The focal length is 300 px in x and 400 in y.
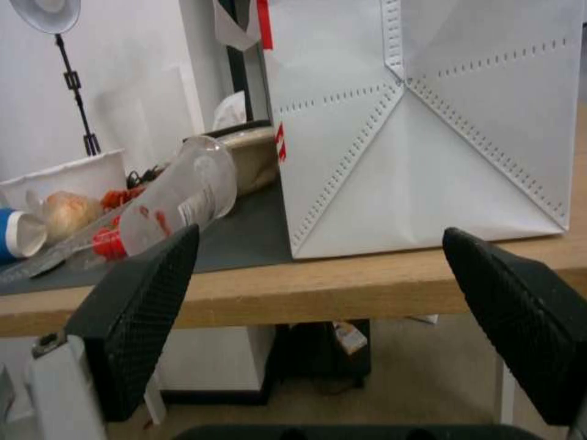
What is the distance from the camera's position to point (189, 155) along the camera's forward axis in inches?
13.65

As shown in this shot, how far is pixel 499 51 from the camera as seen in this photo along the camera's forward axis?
0.576 feet

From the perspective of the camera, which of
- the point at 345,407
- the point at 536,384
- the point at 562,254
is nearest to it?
the point at 536,384

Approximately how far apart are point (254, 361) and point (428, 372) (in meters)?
0.653

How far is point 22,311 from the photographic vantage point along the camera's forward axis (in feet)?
1.005

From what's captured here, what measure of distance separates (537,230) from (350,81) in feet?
0.474

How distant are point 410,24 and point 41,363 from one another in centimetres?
21.3

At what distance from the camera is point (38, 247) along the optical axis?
0.470m

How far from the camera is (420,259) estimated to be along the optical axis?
21.1cm

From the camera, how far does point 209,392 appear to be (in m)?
1.182

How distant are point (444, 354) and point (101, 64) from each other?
142.2 centimetres

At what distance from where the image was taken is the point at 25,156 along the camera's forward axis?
3.456ft

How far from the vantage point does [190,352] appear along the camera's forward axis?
115.4 cm

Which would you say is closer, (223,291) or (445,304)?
(445,304)

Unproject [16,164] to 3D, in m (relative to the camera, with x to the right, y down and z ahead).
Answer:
(-1.015, -0.159, 1.071)

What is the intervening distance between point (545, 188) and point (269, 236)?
0.225 metres

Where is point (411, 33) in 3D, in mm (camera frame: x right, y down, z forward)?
(75, -91, 188)

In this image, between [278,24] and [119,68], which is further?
[119,68]

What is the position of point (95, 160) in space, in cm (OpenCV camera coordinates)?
(-38.1, -8.9, 56.2)

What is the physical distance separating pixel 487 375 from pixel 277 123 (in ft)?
3.863

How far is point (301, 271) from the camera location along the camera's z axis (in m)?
0.235

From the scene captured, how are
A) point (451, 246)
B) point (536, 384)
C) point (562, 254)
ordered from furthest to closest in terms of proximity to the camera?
point (562, 254) → point (451, 246) → point (536, 384)

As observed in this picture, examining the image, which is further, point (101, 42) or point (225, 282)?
point (101, 42)
